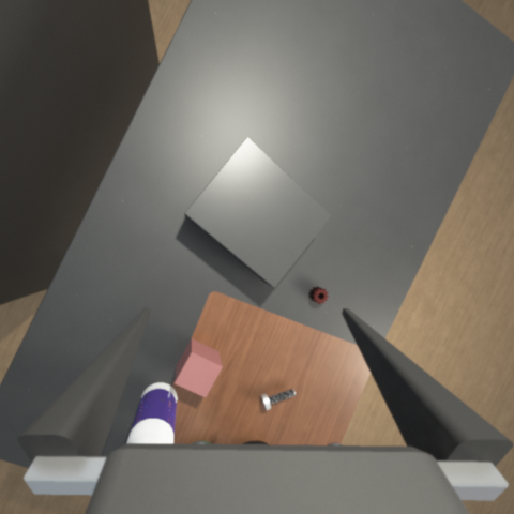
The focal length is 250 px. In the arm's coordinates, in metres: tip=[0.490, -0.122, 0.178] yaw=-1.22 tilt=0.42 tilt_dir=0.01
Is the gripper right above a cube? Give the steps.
Cube: pixel (198, 368)
Where the gripper would land: (210, 266)
Gap right in the picture ≈ -0.022 m
Gap up in the picture ≈ -0.138 m
Picture right, in the arm's axes = (cos(yaw), sin(yaw)) = (cos(-1.22), sin(-1.22)) = (0.344, -0.939)
Picture up, in the arm's axes = (-sin(yaw), cos(yaw)) = (0.939, 0.344)
Move = gap right × picture right + gap up × picture up = -0.022 × (0.344, -0.939) + (-0.138) × (0.939, 0.344) = (-0.137, -0.027) m
Target = tip + move = (0.490, -0.122) + (-0.137, -0.027) = (0.353, -0.149) m
Length of the move = √((-0.137)² + (-0.027)²) = 0.140 m
Lined up (within 0.02 m)? 0.140 ≥ 0.02, so no
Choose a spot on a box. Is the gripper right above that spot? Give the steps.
Box: pixel (258, 213)
Where the gripper would land: (210, 266)
Gap right in the picture ≈ 0.061 m
Gap up in the picture ≈ 0.077 m
Picture right, in the arm's axes = (cos(yaw), sin(yaw)) = (cos(-1.22), sin(-1.22)) = (0.344, -0.939)
Picture up, in the arm's axes = (-sin(yaw), cos(yaw)) = (0.939, 0.344)
Move = gap right × picture right + gap up × picture up = 0.061 × (0.344, -0.939) + 0.077 × (0.939, 0.344) = (0.093, -0.031) m
Target = tip + move = (0.490, -0.122) + (0.093, -0.031) = (0.583, -0.153) m
Length of the move = √(0.093² + (-0.031)²) = 0.098 m
Lined up (within 0.02 m)? 0.098 ≥ 0.02, so no
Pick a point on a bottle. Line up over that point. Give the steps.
Bottle: pixel (155, 416)
Where the gripper would land: (210, 266)
Gap right in the picture ≈ -0.076 m
Gap up in the picture ≈ -0.182 m
Picture right, in the arm's axes = (cos(yaw), sin(yaw)) = (cos(-1.22), sin(-1.22)) = (0.344, -0.939)
Picture up, in the arm's axes = (-sin(yaw), cos(yaw)) = (0.939, 0.344)
Move = gap right × picture right + gap up × picture up = -0.076 × (0.344, -0.939) + (-0.182) × (0.939, 0.344) = (-0.197, 0.009) m
Target = tip + move = (0.490, -0.122) + (-0.197, 0.009) = (0.293, -0.113) m
Length of the move = √((-0.197)² + 0.009²) = 0.197 m
Lined up already (within 0.02 m)? 0.197 ≥ 0.02, so no
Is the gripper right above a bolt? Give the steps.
Bolt: pixel (276, 397)
Where the gripper would land: (210, 266)
Gap right in the picture ≈ 0.104 m
Gap up in the picture ≈ -0.213 m
Picture right, in the arm's axes = (cos(yaw), sin(yaw)) = (cos(-1.22), sin(-1.22)) = (0.344, -0.939)
Picture up, in the arm's axes = (-sin(yaw), cos(yaw)) = (0.939, 0.344)
Move = gap right × picture right + gap up × picture up = 0.104 × (0.344, -0.939) + (-0.213) × (0.939, 0.344) = (-0.164, -0.171) m
Target = tip + move = (0.490, -0.122) + (-0.164, -0.171) = (0.326, -0.293) m
Length of the move = √((-0.164)² + (-0.171)²) = 0.237 m
Lined up (within 0.02 m)? 0.237 ≥ 0.02, so no
